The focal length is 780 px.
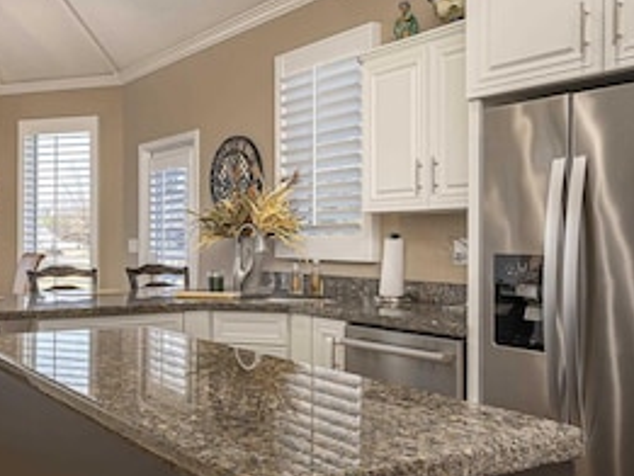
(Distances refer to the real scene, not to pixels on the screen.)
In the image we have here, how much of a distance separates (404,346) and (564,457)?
2.05 metres

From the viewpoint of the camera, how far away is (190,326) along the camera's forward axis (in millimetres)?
4060

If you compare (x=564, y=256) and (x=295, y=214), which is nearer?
(x=564, y=256)

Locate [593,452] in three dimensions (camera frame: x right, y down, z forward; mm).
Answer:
(816, 665, 2592)

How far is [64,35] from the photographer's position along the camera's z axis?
6206 mm

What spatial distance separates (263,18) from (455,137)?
219 cm

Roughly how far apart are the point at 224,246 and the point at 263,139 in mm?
813

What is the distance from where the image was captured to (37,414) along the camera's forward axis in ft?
5.60

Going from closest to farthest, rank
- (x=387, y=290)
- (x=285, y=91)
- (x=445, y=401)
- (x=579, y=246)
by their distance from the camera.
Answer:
(x=445, y=401)
(x=579, y=246)
(x=387, y=290)
(x=285, y=91)

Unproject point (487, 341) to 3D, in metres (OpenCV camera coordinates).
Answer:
(0.57, 0.37, 2.92)

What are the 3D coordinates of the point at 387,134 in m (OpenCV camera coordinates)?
(0.31, -0.49, 3.99)

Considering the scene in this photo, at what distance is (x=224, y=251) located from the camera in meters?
5.58

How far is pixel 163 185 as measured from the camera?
6.33 m

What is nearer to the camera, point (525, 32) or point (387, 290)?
point (525, 32)

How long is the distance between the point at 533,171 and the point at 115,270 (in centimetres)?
470

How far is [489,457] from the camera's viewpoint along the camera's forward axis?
45.7 inches

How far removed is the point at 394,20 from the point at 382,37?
0.36 ft

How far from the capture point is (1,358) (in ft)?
6.07

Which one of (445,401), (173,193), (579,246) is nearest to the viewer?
(445,401)

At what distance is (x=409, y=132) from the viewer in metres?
3.87

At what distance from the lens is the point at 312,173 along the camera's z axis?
4845 mm

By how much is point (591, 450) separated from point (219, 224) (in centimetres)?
269

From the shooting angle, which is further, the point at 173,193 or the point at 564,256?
the point at 173,193
